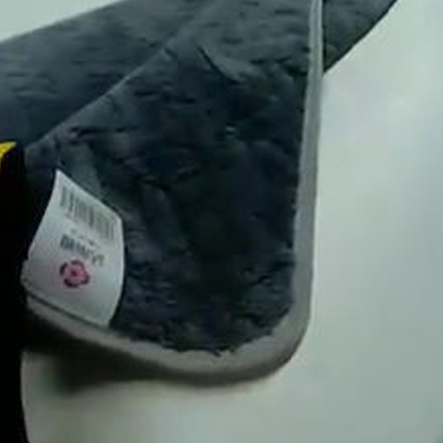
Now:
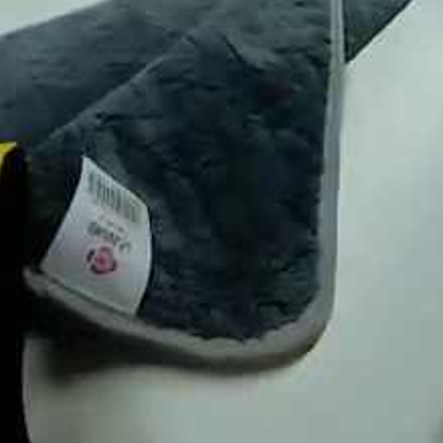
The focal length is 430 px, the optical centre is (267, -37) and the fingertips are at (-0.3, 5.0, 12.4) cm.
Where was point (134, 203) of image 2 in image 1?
[108, 216]
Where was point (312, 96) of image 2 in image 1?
[289, 106]
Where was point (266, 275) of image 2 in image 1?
[241, 288]
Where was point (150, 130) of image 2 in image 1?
[126, 143]
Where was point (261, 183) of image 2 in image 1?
[237, 195]
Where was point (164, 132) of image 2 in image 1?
[140, 145]
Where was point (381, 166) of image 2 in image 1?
[363, 177]
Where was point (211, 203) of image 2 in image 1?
[186, 215]
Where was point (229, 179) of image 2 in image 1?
[205, 191]
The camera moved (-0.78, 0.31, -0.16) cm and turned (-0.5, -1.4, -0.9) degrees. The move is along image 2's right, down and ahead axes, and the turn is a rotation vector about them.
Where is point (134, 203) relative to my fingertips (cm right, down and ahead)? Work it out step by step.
Match in image 1: (108, 216)
Lens distortion: too large to triangulate
Depth by eye: about 13.0 cm
Right of the camera: about -4.7 cm
Down from the camera: about 8.5 cm
Offset = (right, down, depth) - fingertips = (-4.7, 8.5, 13.0) - (-0.3, 5.0, 12.4) = (-4.4, 3.5, 0.6) cm
Between the fingers? no
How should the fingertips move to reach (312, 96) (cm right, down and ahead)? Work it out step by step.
Match in image 1: (289, 106)
Lens distortion: small
Without the rotation = (289, 106) rotated by (0.5, 1.4, 0.9) degrees = (297, 102)
Disparity in x = 297 - 312 = -15 px
Pixels from centre = 297 - 267 = 30 px
Depth = (focal length * move right - pixels from centre * move ahead) / disparity = (430 * (-0.78) - 30 * (-0.16)) / (-15) = (-335.4 - (-4.8)) / (-15) = -330.6 / (-15) = 22.0 cm
Right of the camera: about 2.4 cm
Down from the camera: about 7.0 cm
Offset = (right, down, depth) - fingertips = (2.4, 7.0, 22.0) - (-0.3, 5.0, 12.4) = (2.7, 2.0, 9.6) cm
Between the fingers? no
